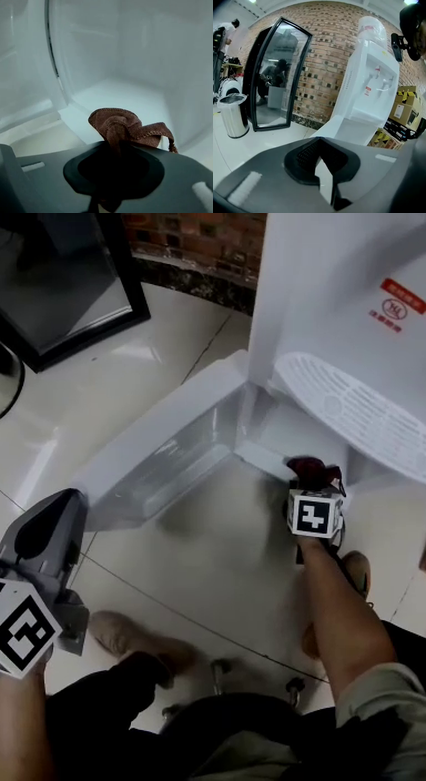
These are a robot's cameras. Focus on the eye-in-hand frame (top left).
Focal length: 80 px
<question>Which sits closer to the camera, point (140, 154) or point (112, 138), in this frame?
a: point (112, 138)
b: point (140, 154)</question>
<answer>b</answer>
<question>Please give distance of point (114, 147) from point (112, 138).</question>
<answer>1.3 cm</answer>
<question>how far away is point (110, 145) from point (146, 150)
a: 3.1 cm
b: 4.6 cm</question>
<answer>b</answer>
